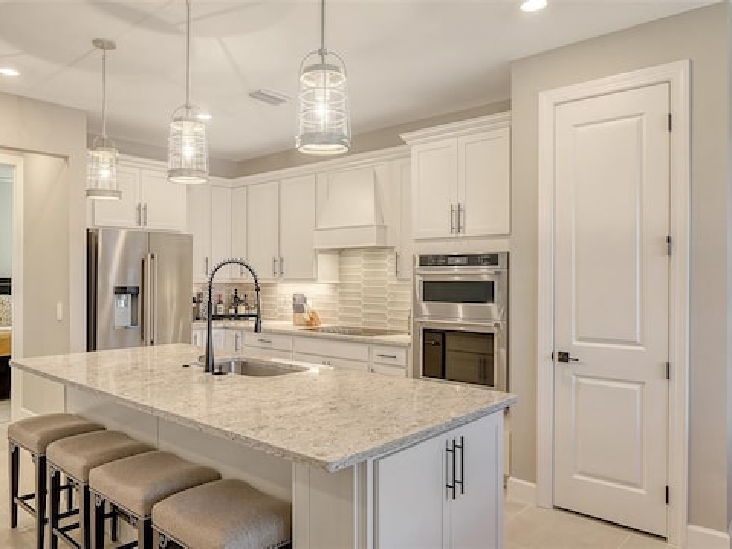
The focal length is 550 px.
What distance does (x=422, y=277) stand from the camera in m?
3.95

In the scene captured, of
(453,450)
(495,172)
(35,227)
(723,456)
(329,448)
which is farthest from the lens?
(35,227)

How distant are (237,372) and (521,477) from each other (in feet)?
5.93

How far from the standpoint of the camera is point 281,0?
2637 mm

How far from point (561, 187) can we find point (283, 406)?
2095mm

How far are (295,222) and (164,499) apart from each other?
369 centimetres

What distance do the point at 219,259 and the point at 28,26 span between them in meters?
3.11

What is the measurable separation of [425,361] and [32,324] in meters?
3.25

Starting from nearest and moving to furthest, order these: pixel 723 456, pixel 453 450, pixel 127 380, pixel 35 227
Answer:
pixel 453 450
pixel 127 380
pixel 723 456
pixel 35 227

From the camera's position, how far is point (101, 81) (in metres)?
3.64

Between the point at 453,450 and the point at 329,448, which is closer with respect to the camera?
the point at 329,448

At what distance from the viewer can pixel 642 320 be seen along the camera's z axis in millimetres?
2924

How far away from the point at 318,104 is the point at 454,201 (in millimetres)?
2040

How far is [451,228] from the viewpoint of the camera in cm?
384

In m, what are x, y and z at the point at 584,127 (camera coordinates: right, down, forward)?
(1.19, -0.80, 3.10)

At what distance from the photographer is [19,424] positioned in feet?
8.86

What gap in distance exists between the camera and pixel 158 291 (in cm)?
462

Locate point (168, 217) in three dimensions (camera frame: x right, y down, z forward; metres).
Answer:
(-1.86, -0.53, 5.12)

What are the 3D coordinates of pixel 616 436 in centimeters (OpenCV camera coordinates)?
(132, 85, 299)

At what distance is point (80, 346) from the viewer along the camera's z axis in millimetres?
4221

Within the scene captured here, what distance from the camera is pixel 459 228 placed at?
3802mm

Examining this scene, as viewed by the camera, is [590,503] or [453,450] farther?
[590,503]

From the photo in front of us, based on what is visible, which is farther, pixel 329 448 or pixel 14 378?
pixel 14 378
